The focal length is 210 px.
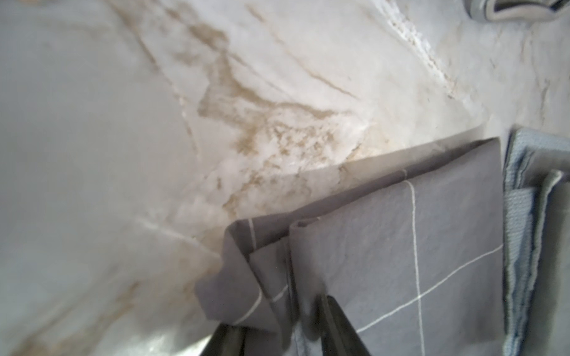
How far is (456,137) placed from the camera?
5.25 inches

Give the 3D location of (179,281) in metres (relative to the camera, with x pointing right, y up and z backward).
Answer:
(-0.040, -0.037, -0.080)

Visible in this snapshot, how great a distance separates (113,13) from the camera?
0.065 m

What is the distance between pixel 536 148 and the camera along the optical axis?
0.541 ft

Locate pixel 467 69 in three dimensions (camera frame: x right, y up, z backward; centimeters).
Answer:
(11.1, 6.2, -12.9)

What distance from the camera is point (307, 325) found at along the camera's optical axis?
83 millimetres

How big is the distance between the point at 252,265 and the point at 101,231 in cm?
5.1

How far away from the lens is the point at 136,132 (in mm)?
71

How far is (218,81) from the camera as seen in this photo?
0.257 feet

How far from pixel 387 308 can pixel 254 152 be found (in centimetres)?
9.6

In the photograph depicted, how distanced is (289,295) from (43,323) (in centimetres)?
8.1

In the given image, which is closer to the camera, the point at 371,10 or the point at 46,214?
the point at 46,214

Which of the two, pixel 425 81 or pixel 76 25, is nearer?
pixel 76 25

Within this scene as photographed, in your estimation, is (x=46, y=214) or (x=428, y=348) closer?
(x=46, y=214)

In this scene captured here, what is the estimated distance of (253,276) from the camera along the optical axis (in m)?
0.077

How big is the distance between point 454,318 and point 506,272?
7.3 cm

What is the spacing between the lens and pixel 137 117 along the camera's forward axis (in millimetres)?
70

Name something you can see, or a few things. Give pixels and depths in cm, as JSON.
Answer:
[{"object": "grey pillowcase", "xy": [396, 253], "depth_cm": 10.3}]
